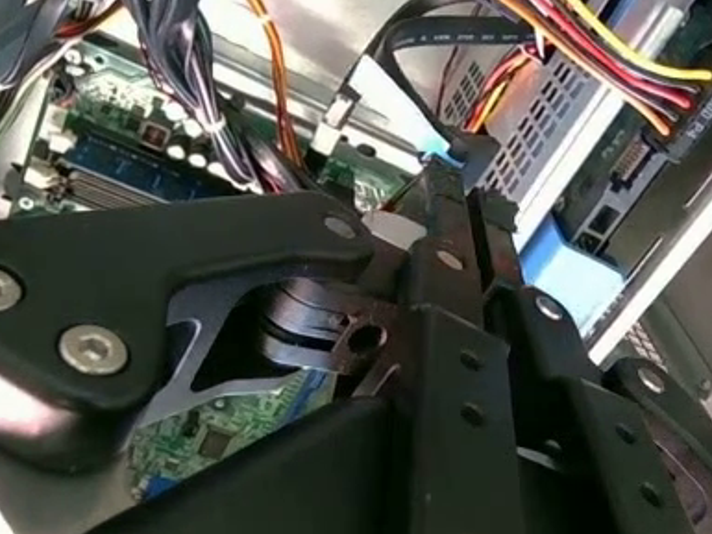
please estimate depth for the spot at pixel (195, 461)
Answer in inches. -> 16.3
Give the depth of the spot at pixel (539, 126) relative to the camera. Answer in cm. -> 21.0
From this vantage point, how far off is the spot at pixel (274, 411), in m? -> 0.399
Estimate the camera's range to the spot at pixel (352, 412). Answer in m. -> 0.085
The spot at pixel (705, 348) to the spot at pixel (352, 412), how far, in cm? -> 21.0
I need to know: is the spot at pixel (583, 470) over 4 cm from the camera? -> yes
